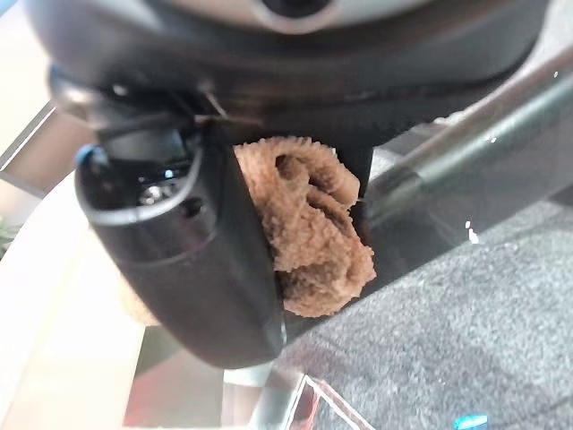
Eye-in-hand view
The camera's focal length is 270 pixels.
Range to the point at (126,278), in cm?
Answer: About 6.3cm from the camera.
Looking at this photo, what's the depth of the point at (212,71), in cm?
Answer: Its depth is about 5.1cm.
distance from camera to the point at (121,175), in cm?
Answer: Approximately 6.0cm.
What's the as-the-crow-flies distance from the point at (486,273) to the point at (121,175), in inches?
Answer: It comes to 18.7in.
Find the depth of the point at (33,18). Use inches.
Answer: The camera is 1.8in from the point at (33,18).
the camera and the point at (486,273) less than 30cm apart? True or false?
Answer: false
